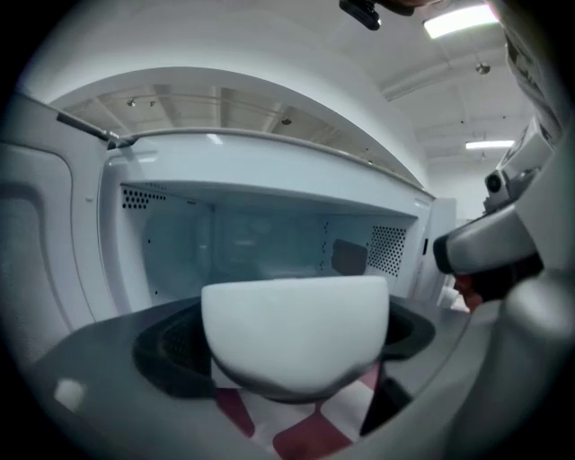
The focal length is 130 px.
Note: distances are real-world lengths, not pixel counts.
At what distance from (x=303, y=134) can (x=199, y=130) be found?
14.701 feet

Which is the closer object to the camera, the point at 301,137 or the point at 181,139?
the point at 181,139

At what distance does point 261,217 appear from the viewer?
345mm

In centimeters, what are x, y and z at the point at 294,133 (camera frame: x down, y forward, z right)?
(-287.7, 358.0, 15.3)

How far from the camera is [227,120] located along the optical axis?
3119 millimetres

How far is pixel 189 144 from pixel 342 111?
6.176 feet

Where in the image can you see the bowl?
(295, 314)

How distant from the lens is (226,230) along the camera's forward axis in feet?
1.05

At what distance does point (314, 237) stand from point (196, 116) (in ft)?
15.64

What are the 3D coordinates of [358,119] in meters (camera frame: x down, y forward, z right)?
(-1.409, 1.341, 0.879)

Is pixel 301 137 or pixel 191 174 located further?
pixel 301 137

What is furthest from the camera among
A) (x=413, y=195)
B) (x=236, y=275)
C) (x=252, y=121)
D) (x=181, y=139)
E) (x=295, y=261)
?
(x=252, y=121)

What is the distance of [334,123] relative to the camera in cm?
137.2

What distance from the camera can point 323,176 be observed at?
0.304ft

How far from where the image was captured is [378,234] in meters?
0.19

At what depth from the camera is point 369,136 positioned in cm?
146.1

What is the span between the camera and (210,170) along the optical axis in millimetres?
76

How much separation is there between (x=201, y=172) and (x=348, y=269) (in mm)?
278
